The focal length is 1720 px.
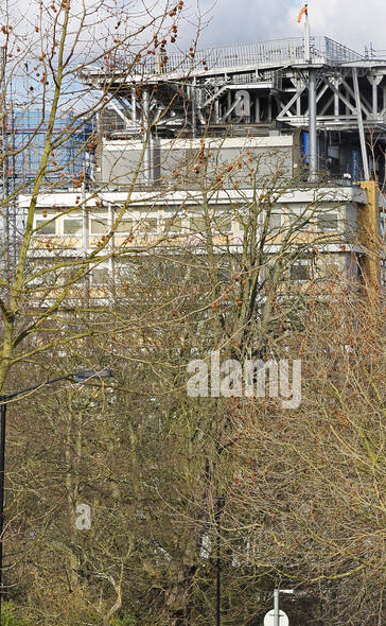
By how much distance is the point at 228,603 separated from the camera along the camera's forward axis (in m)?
52.8

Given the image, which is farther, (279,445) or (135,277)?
(135,277)

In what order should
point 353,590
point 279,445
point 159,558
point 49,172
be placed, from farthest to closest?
point 159,558
point 353,590
point 279,445
point 49,172

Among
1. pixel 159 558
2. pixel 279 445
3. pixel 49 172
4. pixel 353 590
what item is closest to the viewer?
pixel 49 172

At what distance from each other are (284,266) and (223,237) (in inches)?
83.2

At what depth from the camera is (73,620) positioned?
49.1m

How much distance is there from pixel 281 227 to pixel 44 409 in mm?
9730

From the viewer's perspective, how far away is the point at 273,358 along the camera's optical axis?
43.9 metres

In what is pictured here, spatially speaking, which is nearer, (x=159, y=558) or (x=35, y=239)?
(x=35, y=239)

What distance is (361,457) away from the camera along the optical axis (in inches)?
1293

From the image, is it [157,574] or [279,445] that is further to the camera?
[157,574]

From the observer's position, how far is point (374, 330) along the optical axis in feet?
112

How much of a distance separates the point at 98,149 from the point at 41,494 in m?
30.4

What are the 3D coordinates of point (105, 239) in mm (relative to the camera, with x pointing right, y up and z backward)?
(-909, 763, -17988)

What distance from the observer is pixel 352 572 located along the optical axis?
33589 millimetres

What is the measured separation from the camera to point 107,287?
124 ft

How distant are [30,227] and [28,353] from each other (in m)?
1.36

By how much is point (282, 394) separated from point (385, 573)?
200 inches

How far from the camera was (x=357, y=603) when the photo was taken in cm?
3784

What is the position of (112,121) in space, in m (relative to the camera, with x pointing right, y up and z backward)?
(-0.96, 2.30, -20.93)

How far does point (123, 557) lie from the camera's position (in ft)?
164

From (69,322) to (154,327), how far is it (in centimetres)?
165

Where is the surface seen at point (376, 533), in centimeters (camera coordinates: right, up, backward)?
(351, -419, -3248)
